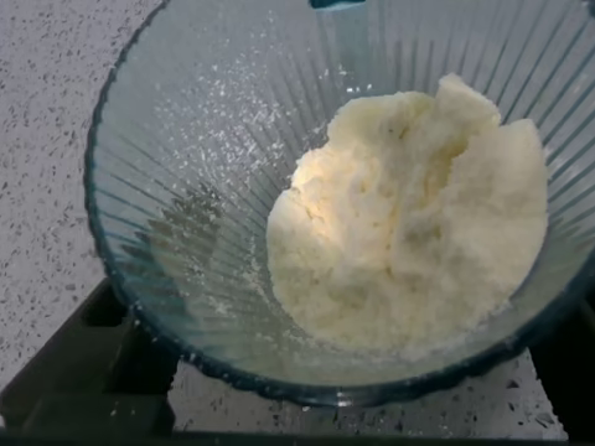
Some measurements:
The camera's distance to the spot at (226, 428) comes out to 0.152 m.
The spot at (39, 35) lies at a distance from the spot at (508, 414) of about 0.318 m.
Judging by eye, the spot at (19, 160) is 0.221 m from the camera.
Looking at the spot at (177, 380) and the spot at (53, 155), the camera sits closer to the spot at (177, 380).
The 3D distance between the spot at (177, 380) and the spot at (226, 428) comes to 0.027 m.
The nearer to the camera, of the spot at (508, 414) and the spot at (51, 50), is the spot at (508, 414).
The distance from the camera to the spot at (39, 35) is 0.252 m.
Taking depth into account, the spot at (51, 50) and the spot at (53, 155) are 0.076 m apart.
